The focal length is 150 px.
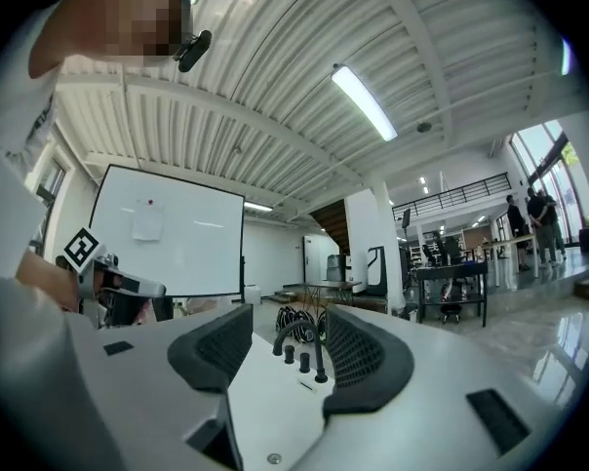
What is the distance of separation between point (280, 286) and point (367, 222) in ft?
11.860

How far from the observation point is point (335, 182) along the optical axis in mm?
3480

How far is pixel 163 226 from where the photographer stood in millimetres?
881

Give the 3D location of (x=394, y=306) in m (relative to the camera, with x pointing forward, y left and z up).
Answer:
(2.211, -1.770, -1.258)

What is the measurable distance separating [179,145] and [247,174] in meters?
1.449

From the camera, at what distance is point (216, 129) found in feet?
5.709

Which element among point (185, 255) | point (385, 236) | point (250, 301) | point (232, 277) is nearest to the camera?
point (185, 255)

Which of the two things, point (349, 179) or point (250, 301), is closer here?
point (349, 179)

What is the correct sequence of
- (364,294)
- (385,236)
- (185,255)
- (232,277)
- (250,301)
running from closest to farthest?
(185,255) < (232,277) < (385,236) < (364,294) < (250,301)

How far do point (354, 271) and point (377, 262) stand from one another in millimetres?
568

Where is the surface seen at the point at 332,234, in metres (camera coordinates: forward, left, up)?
(5.300, -1.366, 0.033)

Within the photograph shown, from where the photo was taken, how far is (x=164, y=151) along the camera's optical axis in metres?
1.918

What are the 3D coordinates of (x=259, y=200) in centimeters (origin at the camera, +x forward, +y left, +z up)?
(428.8, 103.8, 105.7)

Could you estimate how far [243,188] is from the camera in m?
3.381

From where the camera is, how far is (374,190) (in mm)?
2907

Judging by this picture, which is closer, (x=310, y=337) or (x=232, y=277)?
(x=232, y=277)

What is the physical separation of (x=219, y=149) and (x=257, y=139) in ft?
2.353

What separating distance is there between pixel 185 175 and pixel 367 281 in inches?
192.97

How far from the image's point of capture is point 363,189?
128.13 inches

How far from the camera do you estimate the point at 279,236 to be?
18.379 ft

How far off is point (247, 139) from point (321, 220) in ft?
11.647

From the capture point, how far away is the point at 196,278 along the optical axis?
0.997 m

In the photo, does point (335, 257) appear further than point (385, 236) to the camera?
Yes
